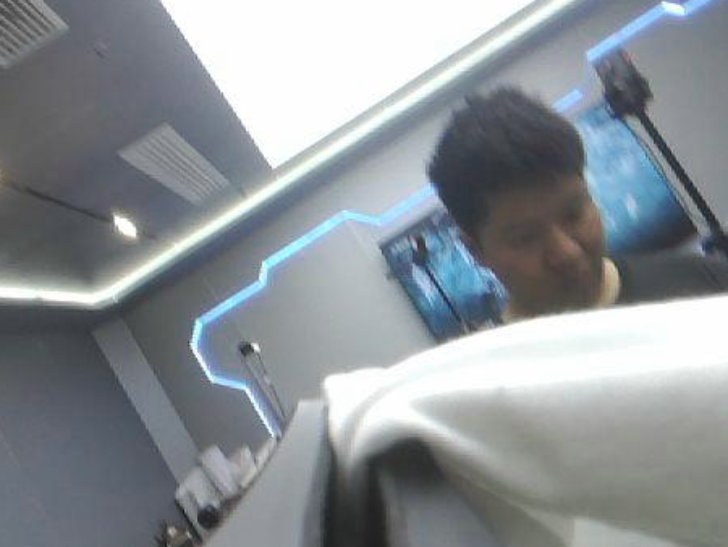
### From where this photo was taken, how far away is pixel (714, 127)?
approx. 458.8 centimetres

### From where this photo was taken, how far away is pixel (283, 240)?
approx. 501.7 centimetres

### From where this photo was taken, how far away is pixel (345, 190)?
approx. 496.2 centimetres

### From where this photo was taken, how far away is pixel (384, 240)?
approx. 487.5 centimetres

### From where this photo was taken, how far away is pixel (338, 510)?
approx. 10.3 centimetres

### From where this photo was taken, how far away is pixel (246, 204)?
approx. 483.6 centimetres

